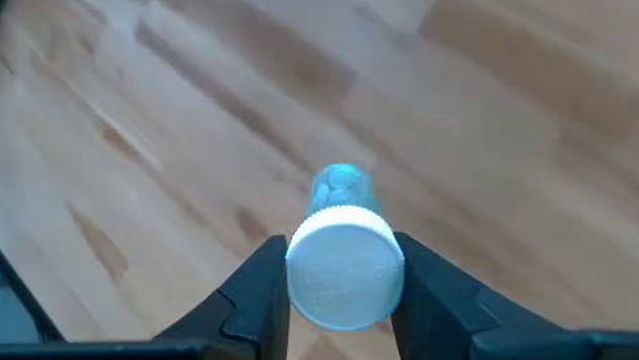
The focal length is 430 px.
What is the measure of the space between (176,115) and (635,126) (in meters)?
0.35

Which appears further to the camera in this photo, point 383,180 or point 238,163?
point 238,163

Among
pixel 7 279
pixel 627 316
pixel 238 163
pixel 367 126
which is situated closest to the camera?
pixel 627 316

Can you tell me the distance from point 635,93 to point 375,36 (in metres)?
0.17

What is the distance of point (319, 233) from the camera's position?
3.49 inches

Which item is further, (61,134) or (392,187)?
(61,134)

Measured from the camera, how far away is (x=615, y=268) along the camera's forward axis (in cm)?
26.3

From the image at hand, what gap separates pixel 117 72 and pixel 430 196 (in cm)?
33.4

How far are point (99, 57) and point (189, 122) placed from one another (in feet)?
0.47

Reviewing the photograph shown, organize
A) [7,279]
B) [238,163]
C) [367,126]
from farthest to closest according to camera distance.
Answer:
[7,279] → [238,163] → [367,126]

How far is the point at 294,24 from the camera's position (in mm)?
350

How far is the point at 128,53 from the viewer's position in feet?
1.39

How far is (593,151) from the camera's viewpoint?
269 mm

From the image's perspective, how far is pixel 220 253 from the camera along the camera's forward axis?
0.37 metres

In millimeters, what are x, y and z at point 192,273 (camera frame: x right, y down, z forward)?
(-116, 85, 386)

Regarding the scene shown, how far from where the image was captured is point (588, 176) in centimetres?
26.9

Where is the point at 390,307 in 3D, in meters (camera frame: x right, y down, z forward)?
(0.015, 0.027, 0.090)

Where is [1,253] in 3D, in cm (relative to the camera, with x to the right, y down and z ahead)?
(-38.9, 9.0, 50.1)

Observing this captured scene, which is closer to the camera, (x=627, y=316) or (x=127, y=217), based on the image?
(x=627, y=316)

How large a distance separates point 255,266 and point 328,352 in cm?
27.6

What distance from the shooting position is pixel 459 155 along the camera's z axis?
0.980ft

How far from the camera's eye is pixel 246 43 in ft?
1.21

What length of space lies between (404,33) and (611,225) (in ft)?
0.60
